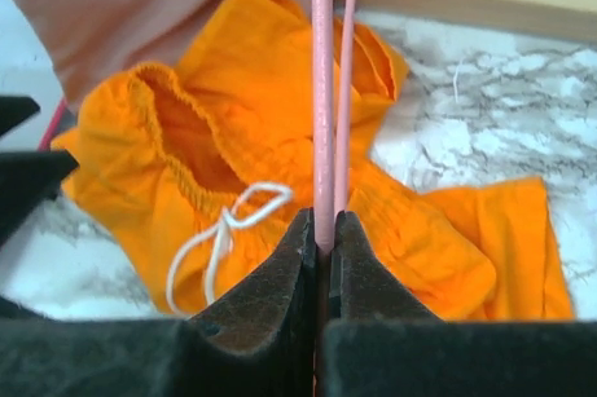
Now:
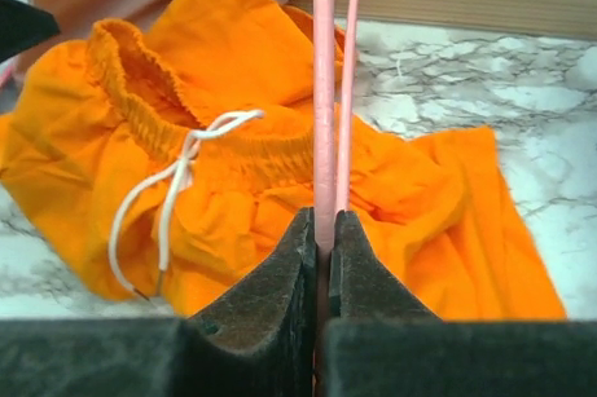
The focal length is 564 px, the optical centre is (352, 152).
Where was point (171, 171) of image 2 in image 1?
[213, 233]
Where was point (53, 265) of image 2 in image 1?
[132, 273]
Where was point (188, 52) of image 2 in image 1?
[228, 72]
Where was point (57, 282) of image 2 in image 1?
[136, 290]
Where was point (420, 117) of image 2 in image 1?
[472, 149]
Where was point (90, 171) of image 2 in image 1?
[148, 203]
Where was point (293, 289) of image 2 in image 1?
on the gripper
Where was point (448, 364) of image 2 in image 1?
on the gripper
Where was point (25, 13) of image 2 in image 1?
[41, 159]
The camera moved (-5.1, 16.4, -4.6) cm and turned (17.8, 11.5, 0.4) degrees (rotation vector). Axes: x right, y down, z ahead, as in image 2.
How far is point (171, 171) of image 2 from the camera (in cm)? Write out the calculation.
In image 1: (213, 233)
Lens distortion: small
Corrected for the turn = (213, 233) rotated by (-17.8, -11.5, -0.4) degrees = (63, 444)
Parallax in y = 444 - 171 = 273 px
Pixels from centre = 444 - 152 = 292 px
Depth = (focal length * move down - pixels from centre * move ahead) / parallax = (564 * 16.4 - 292 * (-4.6)) / 273 = (9249.6 - (-1343.2)) / 273 = 10592.8 / 273 = 38.8 cm
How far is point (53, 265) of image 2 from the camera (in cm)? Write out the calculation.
In image 1: (132, 273)
Lens distortion: small
Corrected for the turn = (132, 273) rotated by (-17.8, -11.5, -0.4) degrees = (-54, 508)
Parallax in y = 508 - 265 = 243 px
Pixels from centre = 508 - 152 = 356 px
Depth = (focal length * move down - pixels from centre * move ahead) / parallax = (564 * 16.4 - 356 * (-4.6)) / 243 = (9249.6 - (-1637.6)) / 243 = 10887.2 / 243 = 44.8 cm
